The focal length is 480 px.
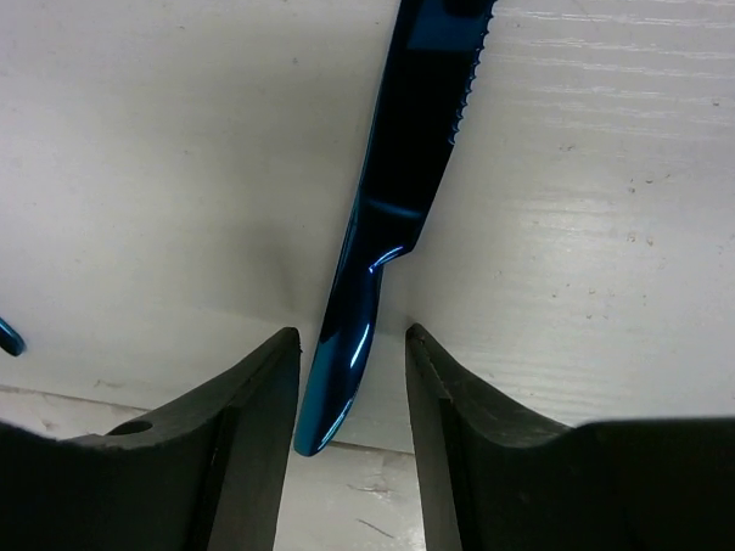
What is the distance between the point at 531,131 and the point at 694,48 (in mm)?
33

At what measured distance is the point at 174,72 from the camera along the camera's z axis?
0.112 meters

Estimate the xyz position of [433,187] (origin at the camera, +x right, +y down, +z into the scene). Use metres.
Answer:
(0.016, -0.021, 0.116)

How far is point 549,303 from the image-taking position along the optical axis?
13.0 centimetres

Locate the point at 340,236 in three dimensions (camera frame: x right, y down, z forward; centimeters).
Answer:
(-0.7, -1.0, 13.0)

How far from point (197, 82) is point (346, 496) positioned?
0.507 ft

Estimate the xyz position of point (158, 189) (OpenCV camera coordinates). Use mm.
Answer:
(-57, -24, 131)

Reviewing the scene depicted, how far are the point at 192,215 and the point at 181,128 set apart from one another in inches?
0.98

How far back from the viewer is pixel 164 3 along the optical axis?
0.341 ft

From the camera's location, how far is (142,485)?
4.9cm

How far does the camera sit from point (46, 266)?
154mm

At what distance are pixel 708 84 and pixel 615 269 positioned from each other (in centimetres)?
4.6

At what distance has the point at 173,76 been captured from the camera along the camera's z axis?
11.3 cm

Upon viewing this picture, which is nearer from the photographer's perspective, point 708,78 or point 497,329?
point 708,78

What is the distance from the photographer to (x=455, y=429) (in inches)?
2.86

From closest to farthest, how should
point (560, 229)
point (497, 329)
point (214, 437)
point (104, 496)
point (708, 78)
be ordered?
point (104, 496)
point (214, 437)
point (708, 78)
point (560, 229)
point (497, 329)

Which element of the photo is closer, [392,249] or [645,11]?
[645,11]

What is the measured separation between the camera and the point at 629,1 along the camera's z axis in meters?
0.090

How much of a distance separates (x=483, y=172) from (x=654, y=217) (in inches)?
1.63

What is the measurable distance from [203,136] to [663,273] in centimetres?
12.0

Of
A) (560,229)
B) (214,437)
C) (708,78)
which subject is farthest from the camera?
(560,229)

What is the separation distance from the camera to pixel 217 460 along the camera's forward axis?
0.069m

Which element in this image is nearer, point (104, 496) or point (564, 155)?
point (104, 496)
